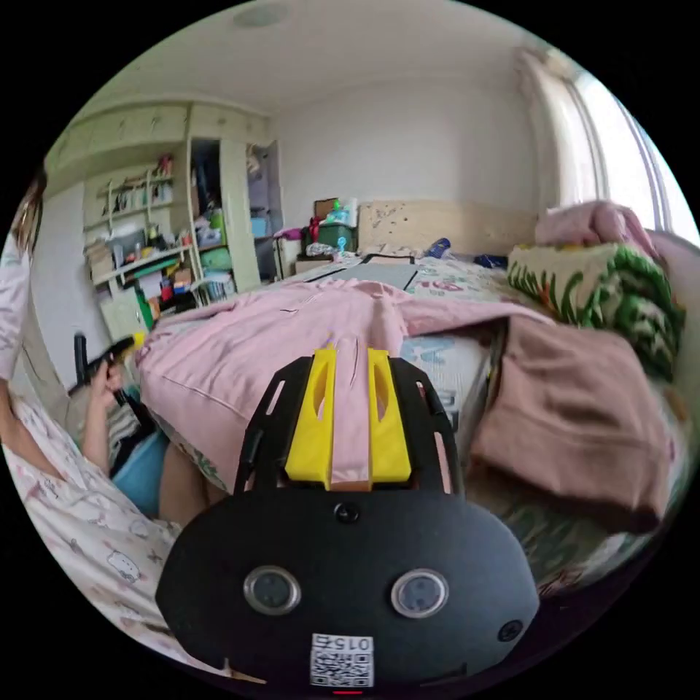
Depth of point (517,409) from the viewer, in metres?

about 0.195 metres

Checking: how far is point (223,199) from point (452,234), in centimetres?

about 349.4 centimetres

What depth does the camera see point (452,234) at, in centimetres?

about 228.5 centimetres

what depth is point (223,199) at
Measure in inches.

about 92.8 inches

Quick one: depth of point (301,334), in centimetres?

about 50.2 centimetres

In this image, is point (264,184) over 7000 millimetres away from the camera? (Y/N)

N

